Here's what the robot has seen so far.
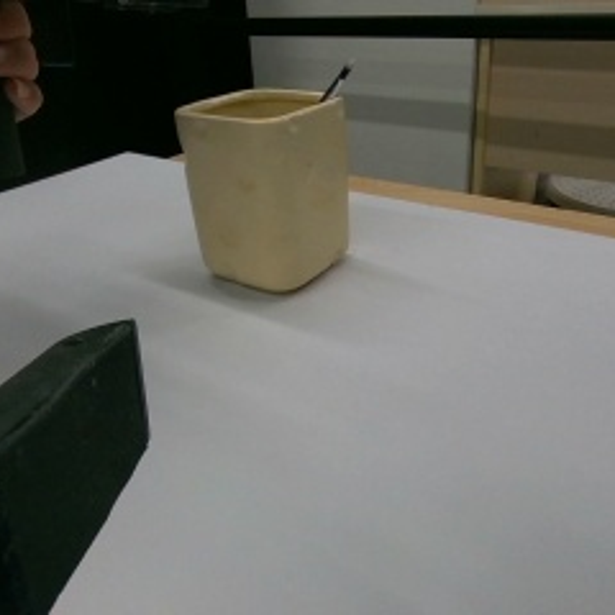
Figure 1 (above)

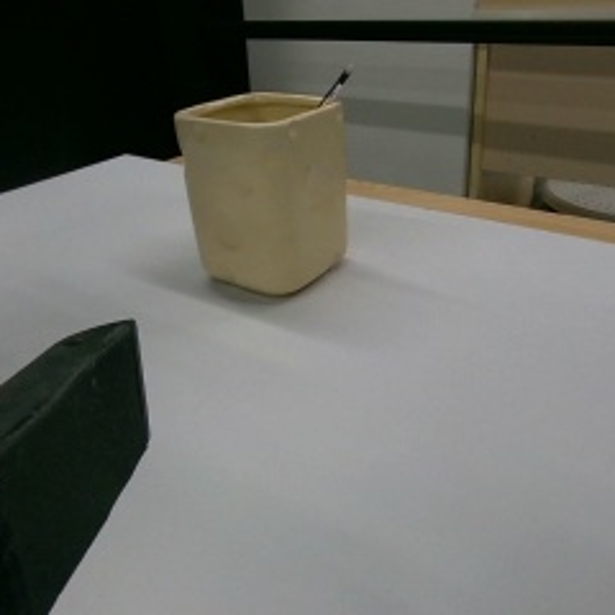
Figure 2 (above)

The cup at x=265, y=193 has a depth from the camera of 31.2 cm.
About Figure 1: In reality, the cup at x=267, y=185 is 9.9 cm wide.
